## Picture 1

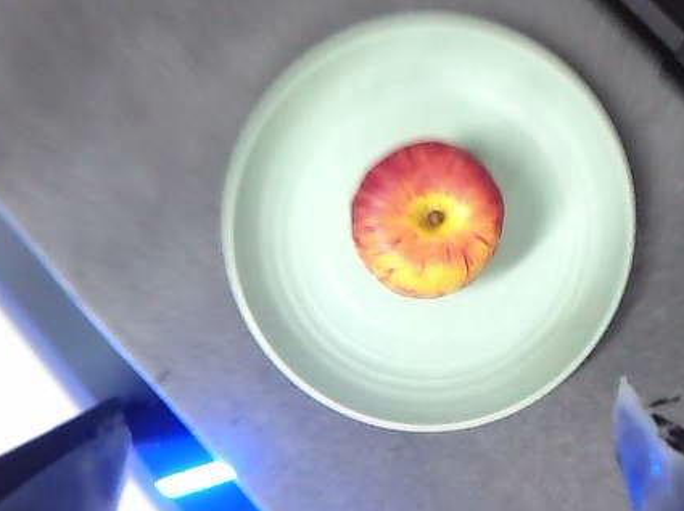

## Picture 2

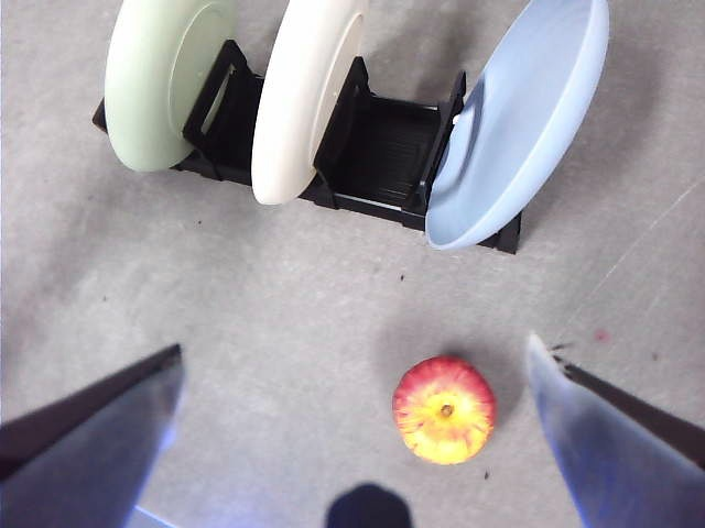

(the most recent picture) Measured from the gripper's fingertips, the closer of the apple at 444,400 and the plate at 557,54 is the apple.
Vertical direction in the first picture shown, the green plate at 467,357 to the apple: up.
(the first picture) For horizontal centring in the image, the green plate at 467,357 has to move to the left.
